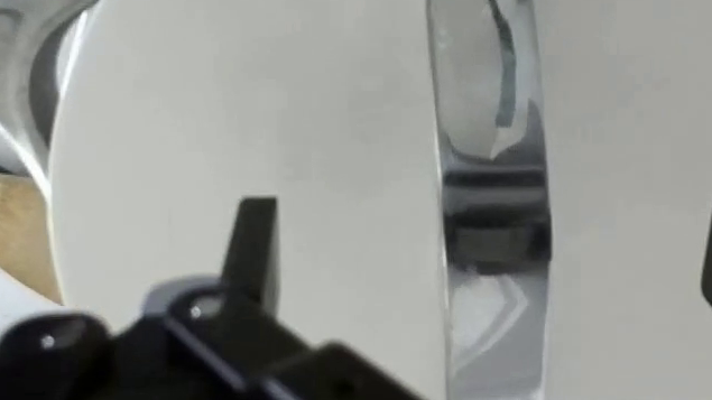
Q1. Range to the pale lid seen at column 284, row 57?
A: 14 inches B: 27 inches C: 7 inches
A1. C

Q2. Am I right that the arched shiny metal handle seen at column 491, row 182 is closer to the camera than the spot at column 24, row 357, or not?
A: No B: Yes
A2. A

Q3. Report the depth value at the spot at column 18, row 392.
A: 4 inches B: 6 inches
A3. A

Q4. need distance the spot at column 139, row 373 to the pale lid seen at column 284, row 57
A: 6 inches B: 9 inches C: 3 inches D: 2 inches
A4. C

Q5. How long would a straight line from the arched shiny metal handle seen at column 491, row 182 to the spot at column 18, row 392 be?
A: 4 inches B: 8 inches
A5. A

